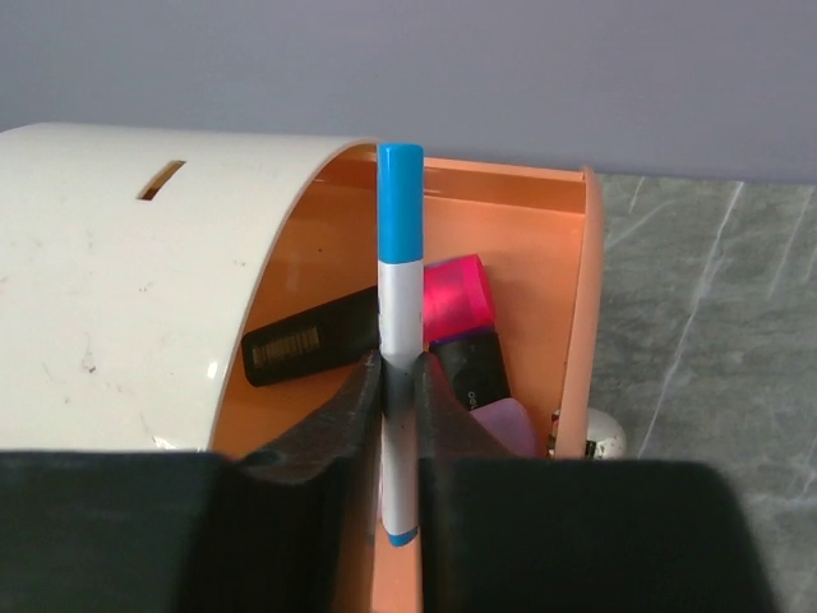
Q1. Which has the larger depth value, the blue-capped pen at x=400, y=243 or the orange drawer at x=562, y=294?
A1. orange drawer

